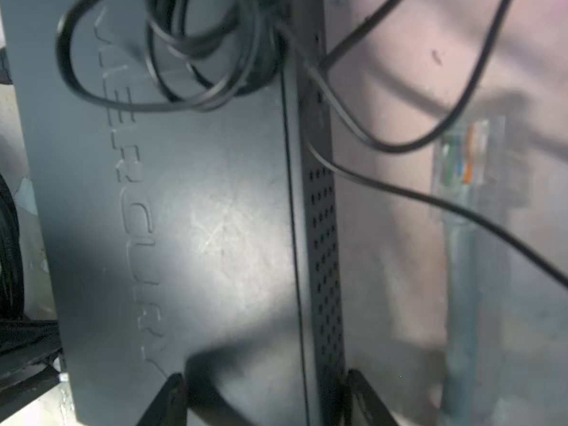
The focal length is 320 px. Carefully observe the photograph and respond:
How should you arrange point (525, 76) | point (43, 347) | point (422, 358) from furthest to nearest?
point (43, 347) > point (422, 358) > point (525, 76)

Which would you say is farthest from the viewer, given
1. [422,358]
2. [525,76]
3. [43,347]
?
[43,347]

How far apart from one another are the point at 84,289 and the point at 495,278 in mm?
121

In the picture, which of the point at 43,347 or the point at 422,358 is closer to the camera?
the point at 422,358

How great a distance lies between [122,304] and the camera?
9.8 cm

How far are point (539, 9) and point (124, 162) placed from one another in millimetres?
102

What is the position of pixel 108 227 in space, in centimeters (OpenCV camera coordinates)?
(-5.3, 0.4, 9.4)

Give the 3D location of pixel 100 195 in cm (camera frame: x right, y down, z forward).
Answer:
(-5.6, -0.5, 9.3)

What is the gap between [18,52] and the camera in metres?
0.097

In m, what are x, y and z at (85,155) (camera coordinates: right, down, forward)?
(-0.060, -0.016, 0.093)

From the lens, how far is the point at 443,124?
7.9 centimetres

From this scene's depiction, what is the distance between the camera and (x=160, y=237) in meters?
0.086

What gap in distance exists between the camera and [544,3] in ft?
0.225

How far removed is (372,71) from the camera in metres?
0.082

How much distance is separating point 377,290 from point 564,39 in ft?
0.217

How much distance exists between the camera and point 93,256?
0.100 m

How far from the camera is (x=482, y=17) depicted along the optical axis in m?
0.072

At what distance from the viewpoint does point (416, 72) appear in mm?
79

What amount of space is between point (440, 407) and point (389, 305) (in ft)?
0.089

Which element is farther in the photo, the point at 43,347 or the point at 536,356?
the point at 43,347

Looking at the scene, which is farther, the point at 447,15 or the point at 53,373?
the point at 53,373

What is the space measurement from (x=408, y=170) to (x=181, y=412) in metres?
0.083

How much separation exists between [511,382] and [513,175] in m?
0.048
